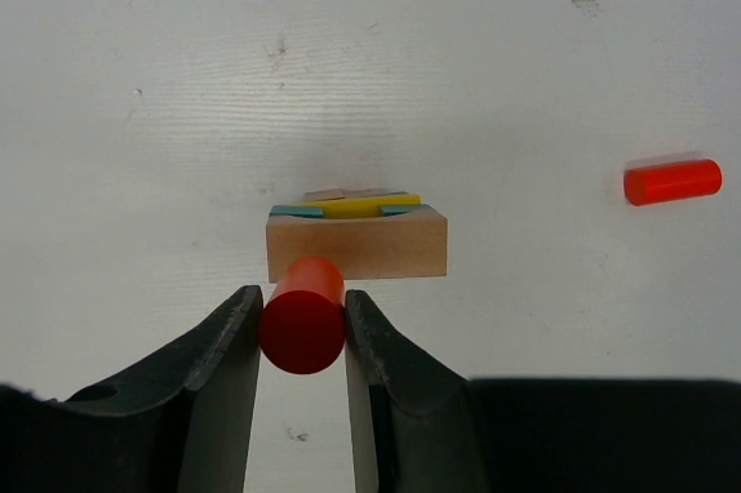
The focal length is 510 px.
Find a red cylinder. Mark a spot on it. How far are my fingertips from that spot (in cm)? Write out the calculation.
Where the fingertips would meet: at (304, 299), depth ≈ 14.9 cm
Red cylinder: at (693, 178), depth ≈ 31.7 cm
Forward = object depth - fingertip depth = 31.7 - 14.9 = 16.8 cm
Right of the fingertips ≈ 24.1 cm
Down from the fingertips ≈ -5.7 cm
Straight-line distance = sqrt(forward^2 + right^2 + down^2) = sqrt(16.8^2 + 24.1^2 + (-5.7)^2) = 29.9 cm
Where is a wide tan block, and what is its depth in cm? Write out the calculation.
Location: (403, 245)
Opposite edges: (268, 250), (446, 241)
Apparent size = sqrt((446 - 268)^2 + (250 - 241)^2) = 178 px
True size ≈ 7.3 cm
Distance = focal length * true size / apparent size = 510 * 7.3 / 178 = 20.9 cm
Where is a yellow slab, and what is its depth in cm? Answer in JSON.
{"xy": [358, 207], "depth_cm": 25.0}
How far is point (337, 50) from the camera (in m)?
0.320
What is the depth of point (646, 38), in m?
0.320
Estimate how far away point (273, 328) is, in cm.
13.7
